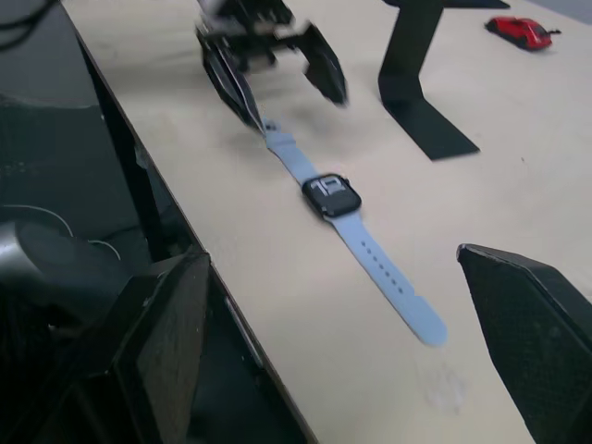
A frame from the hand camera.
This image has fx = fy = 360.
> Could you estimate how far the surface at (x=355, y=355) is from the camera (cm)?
19
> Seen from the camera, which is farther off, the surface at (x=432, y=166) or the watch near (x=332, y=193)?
surface at (x=432, y=166)
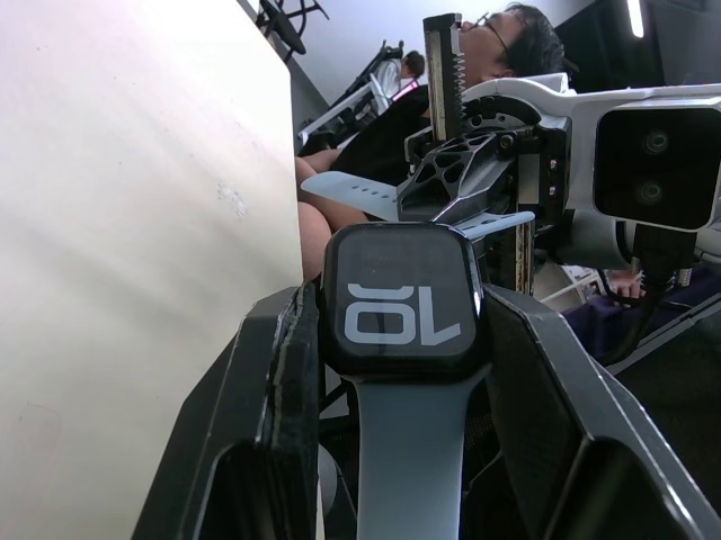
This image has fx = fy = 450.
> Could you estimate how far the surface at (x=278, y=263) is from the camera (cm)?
28
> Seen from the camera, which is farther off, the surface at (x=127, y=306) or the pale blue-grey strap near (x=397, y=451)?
surface at (x=127, y=306)
